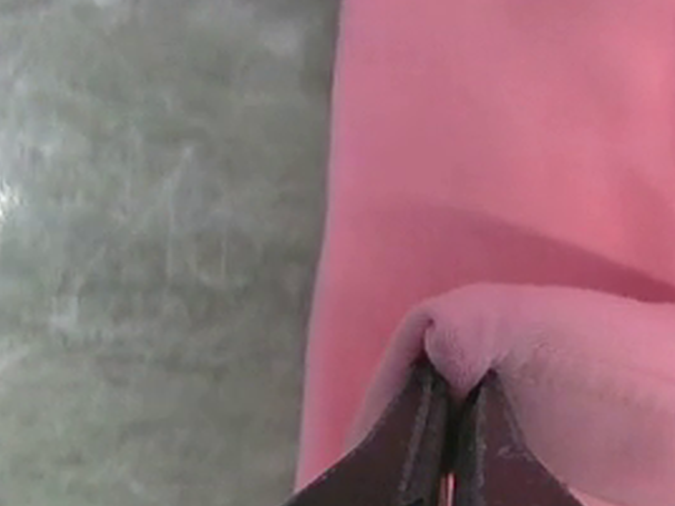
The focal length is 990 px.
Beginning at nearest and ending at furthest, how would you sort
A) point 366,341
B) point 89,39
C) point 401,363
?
point 401,363
point 89,39
point 366,341

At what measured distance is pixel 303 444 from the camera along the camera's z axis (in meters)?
0.219

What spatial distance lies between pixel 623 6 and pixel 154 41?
0.089m

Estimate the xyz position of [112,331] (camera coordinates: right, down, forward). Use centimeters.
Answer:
(-4.3, 1.5, 20.3)

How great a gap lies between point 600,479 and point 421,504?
0.073 m

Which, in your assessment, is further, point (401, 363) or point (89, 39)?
point (89, 39)

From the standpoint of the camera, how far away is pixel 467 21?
189 millimetres

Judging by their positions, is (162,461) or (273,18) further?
(162,461)

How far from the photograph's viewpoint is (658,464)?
0.157 meters

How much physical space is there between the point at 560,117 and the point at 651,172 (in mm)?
23

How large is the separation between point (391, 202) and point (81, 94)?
6.0 centimetres

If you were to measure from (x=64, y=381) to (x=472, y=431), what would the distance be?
0.115m

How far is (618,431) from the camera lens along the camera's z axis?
153mm

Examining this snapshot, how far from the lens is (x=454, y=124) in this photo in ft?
0.638

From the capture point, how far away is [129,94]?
0.188 meters

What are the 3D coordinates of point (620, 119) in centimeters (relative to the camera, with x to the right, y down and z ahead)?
(5.7, -2.7, 19.5)

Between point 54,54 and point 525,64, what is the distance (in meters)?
0.086

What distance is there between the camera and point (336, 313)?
0.207 m

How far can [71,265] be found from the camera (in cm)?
19.8

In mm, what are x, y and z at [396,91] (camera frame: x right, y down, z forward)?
(12, -31, 192)

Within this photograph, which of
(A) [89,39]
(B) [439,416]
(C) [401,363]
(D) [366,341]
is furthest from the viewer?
(D) [366,341]

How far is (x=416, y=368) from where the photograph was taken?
0.143 meters

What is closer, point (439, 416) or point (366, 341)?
point (439, 416)
